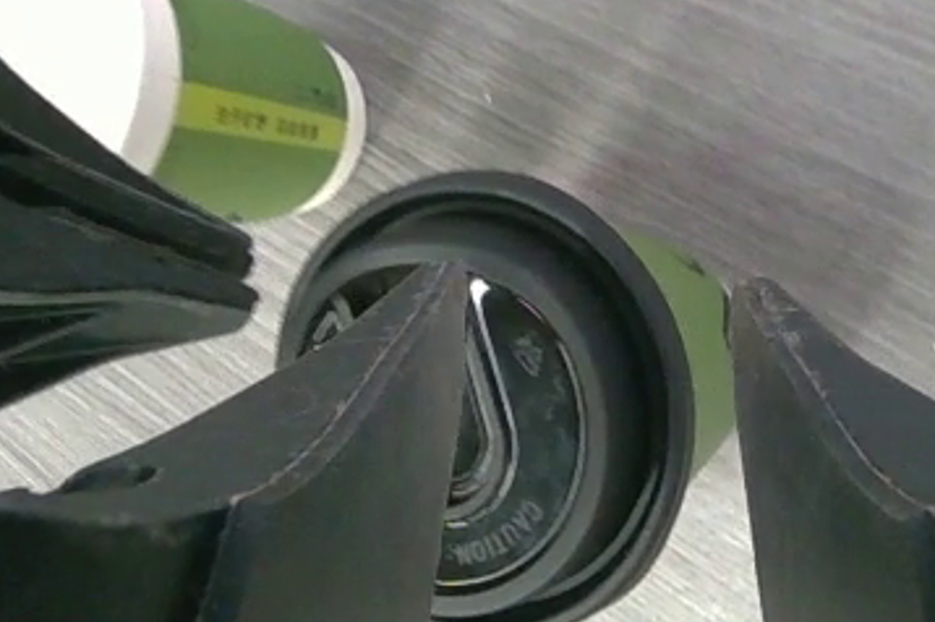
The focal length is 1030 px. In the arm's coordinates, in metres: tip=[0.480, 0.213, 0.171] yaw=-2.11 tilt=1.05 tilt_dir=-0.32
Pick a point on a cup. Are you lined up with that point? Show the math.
Cup: pixel (218, 98)
Spot straight below the gripper: (670, 301)
Gap right in the picture ≈ -0.133 m
Gap up in the picture ≈ 0.052 m
Picture right, in the arm's axes = (cos(yaw), sin(yaw)) = (cos(-2.11), sin(-2.11)) = (-0.513, -0.858)
Picture up, in the arm's axes = (-sin(yaw), cos(yaw)) = (0.858, -0.513)
Move = gap right * picture right + gap up * picture up = -0.133 * (-0.513, -0.858) + 0.052 * (0.858, -0.513) = (0.113, 0.087) m
Goal = tip + move = (0.480, 0.213) + (0.113, 0.087) = (0.593, 0.300) m
Distance to move = sqrt(0.113^2 + 0.087^2) = 0.143 m
Lined up (within 0.02 m)? 0.143 >= 0.02, so no
